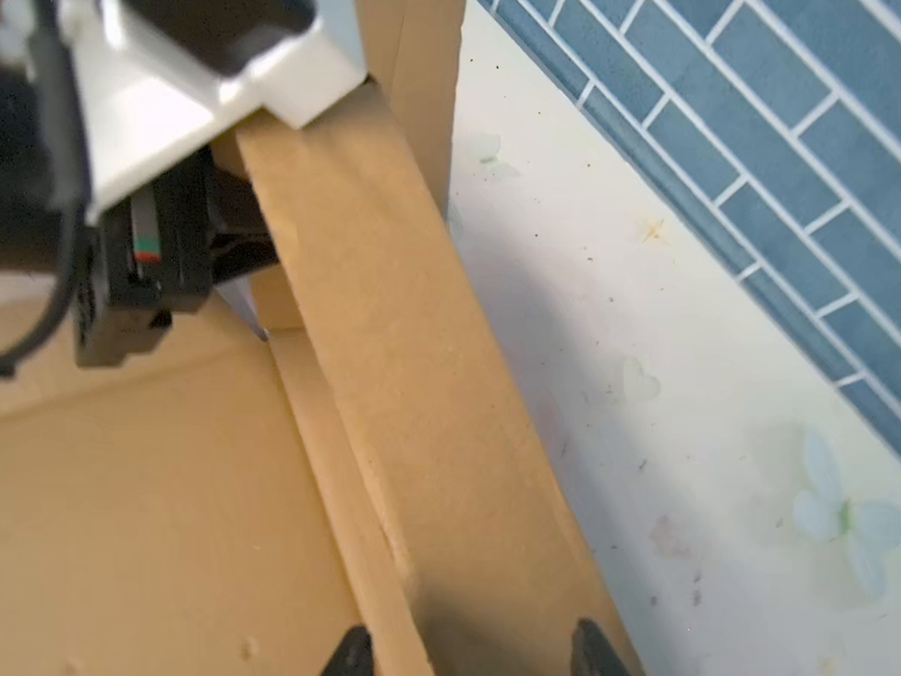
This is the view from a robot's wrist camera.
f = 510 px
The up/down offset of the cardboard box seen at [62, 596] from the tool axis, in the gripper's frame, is 103 mm down.
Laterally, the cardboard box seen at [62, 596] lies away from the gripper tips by 177 mm left.
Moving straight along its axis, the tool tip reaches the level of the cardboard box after 99 mm.
